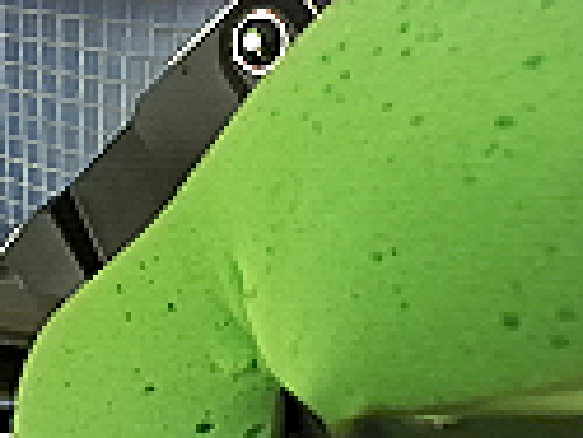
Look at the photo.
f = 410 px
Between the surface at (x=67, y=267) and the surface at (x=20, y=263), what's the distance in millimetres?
Roughly 86mm.

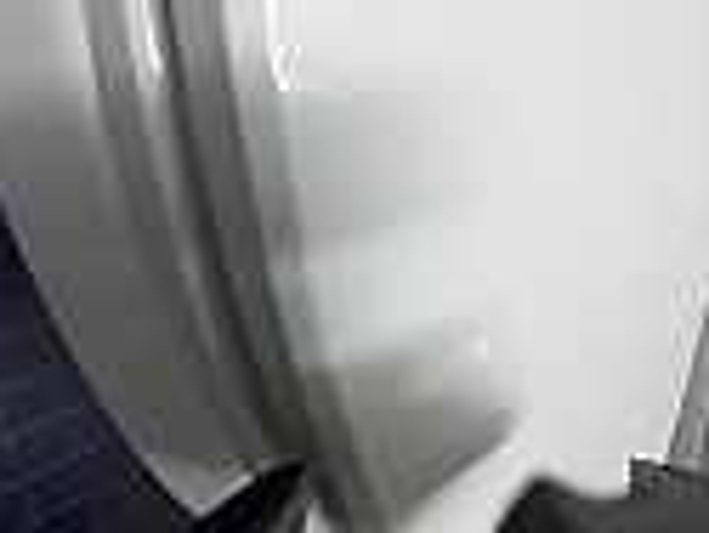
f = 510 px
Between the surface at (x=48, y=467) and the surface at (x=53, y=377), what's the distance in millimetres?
Roughly 98mm.

